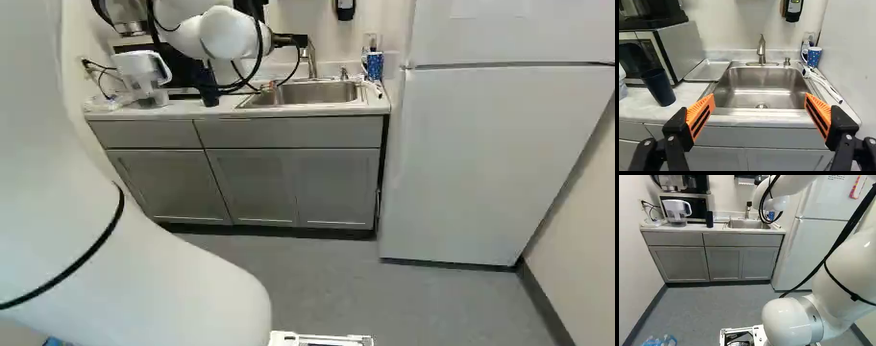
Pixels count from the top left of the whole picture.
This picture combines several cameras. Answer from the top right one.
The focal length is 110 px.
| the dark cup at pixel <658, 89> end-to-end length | 178 millimeters |
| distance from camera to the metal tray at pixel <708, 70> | 816 millimeters |
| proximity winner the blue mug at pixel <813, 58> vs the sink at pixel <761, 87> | the blue mug |
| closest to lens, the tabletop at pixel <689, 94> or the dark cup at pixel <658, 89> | the dark cup |
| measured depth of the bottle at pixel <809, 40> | 852 millimeters |
